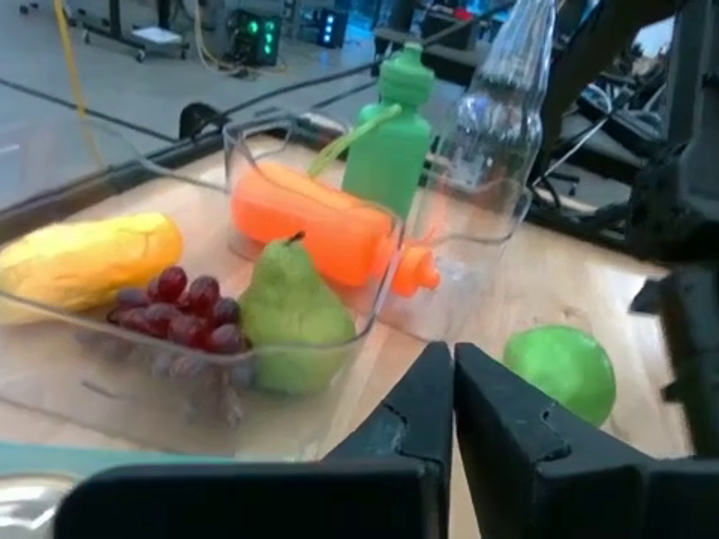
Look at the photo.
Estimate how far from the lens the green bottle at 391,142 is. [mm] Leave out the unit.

425

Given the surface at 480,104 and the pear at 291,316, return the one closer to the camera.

pear at 291,316

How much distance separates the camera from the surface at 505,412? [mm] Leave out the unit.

70

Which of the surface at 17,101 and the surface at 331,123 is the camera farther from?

surface at 17,101

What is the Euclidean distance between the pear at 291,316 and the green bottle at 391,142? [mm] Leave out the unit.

204

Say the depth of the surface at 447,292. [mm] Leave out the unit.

417

